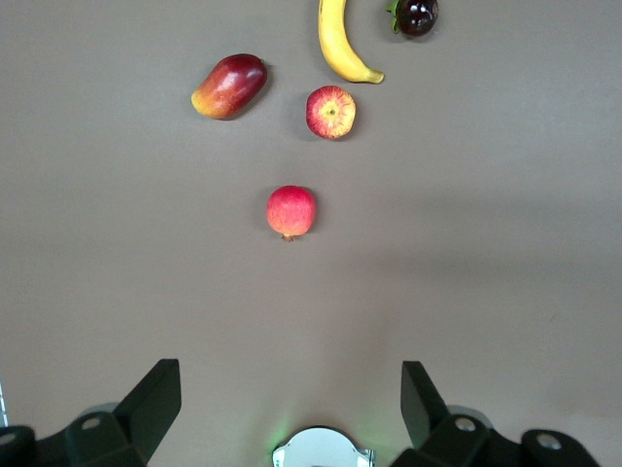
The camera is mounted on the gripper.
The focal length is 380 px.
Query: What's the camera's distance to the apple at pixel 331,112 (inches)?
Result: It's about 20.7 inches away.
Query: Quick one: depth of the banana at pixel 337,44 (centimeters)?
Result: That's 52.6 centimeters.
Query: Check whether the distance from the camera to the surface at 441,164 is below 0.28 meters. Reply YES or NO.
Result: NO.
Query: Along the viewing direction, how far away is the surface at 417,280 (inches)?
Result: The camera is 25.2 inches from the surface at 417,280.
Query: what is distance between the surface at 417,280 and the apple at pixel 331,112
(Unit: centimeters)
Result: 31.3 centimeters
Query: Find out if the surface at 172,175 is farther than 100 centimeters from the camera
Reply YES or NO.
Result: NO.
